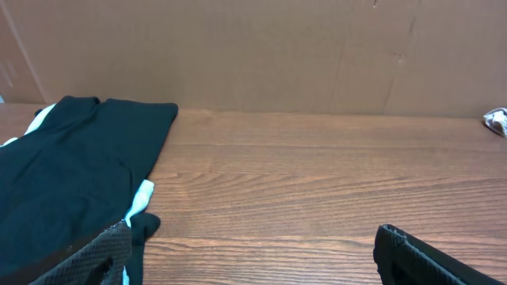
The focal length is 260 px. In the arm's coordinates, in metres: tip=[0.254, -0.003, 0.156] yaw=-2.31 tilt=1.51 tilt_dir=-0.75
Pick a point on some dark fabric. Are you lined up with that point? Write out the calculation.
Dark fabric: pixel (76, 165)
Spot straight below the gripper: below the picture
Error right in the picture ≈ -0.229 m
Error up in the picture ≈ 0.215 m
Picture right, in the arm's axes = (cos(yaw), sin(yaw)) = (cos(-2.31), sin(-2.31)) = (-0.674, -0.739)
Picture up, in the arm's axes = (-sin(yaw), cos(yaw)) = (0.739, -0.674)
Move = error right × picture right + error up × picture up = -0.229 × (-0.674, -0.739) + 0.215 × (0.739, -0.674) = (0.313, 0.024) m
Goal = tip + move = (0.254, -0.003) + (0.313, 0.024) = (0.567, 0.021) m
Distance to move = √(0.313² + 0.024²) = 0.314 m
Lined up (within 0.02 m)? 0.314 ≥ 0.02, so no
